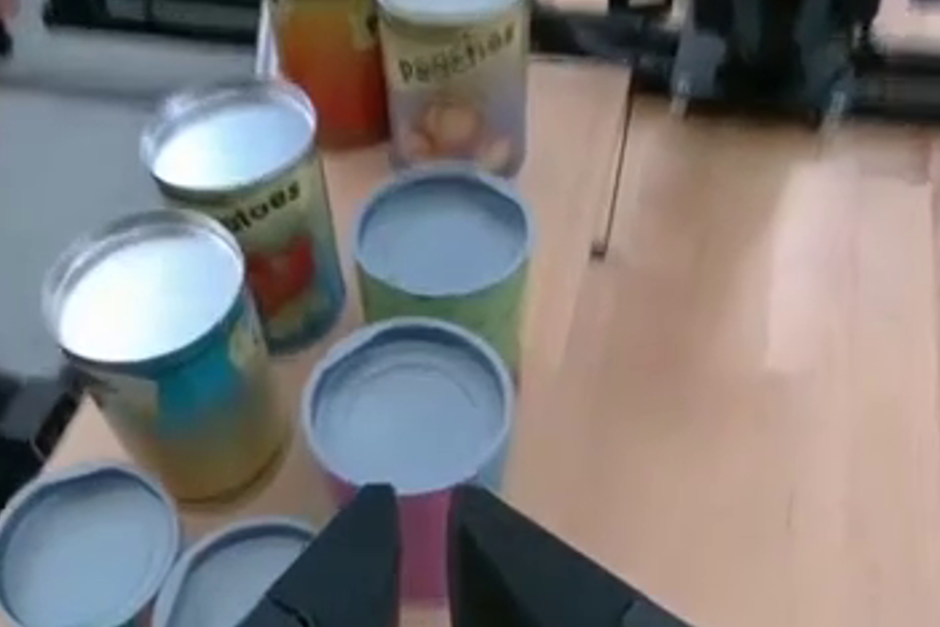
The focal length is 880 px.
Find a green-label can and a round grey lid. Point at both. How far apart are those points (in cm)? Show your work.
Green-label can: at (445, 231), depth ≈ 30.6 cm
Round grey lid: at (84, 539), depth ≈ 28.3 cm
Gap in the image plane ≈ 15.8 cm
Depth gap = 30.6 - 28.3 = 2.3 cm
Distance = √(gap in the image plane² + depth gap²) = √(15.8² + 2.3²) = 16.0 cm
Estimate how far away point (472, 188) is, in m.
0.32
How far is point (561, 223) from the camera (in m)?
0.41
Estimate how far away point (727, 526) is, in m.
0.47
